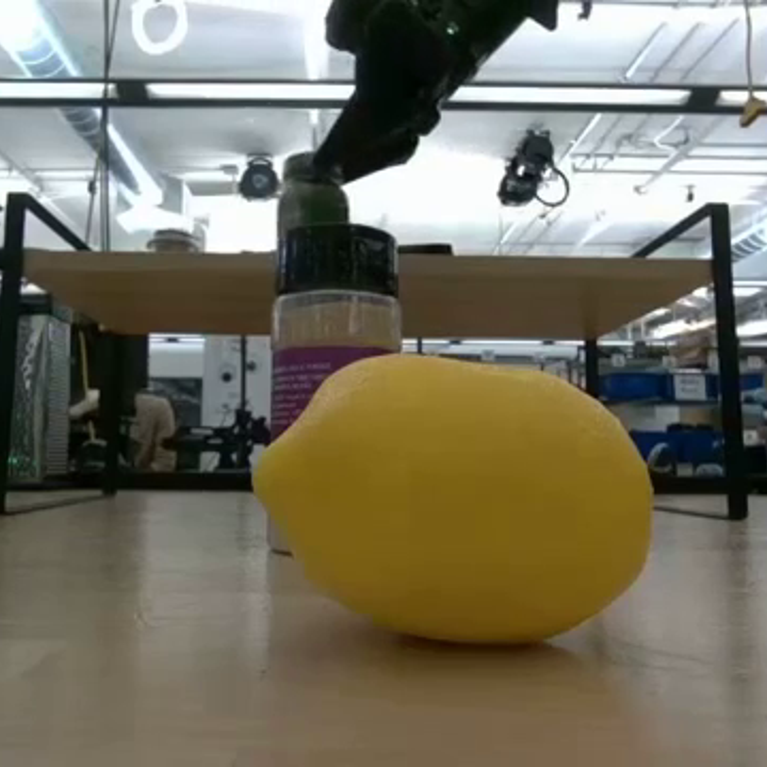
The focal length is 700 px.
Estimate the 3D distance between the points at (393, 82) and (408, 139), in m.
0.137
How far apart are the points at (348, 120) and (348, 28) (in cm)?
8.8
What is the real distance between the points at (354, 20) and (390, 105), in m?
0.076
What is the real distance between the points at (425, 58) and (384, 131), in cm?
6.0
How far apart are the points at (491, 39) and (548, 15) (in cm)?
4.8
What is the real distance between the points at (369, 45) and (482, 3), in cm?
8.6
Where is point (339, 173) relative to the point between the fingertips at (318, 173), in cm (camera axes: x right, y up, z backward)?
1.6, 0.8, -2.8
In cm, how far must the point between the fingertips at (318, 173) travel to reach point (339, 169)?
3.5
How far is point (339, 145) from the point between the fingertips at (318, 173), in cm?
4.0
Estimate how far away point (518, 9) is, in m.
0.509
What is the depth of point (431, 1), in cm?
50.0
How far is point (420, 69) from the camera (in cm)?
43.3
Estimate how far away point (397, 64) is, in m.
0.460
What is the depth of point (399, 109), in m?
0.475
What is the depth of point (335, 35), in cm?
53.5
